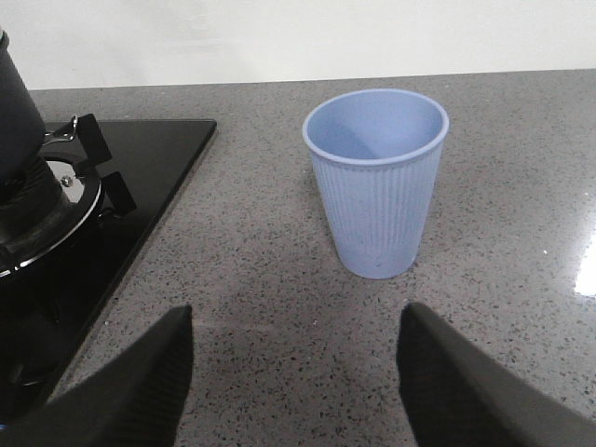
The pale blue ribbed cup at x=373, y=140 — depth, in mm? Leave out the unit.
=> 305
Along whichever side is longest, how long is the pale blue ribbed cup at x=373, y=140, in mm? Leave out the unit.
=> 118
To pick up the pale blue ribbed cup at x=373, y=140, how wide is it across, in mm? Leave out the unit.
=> 71
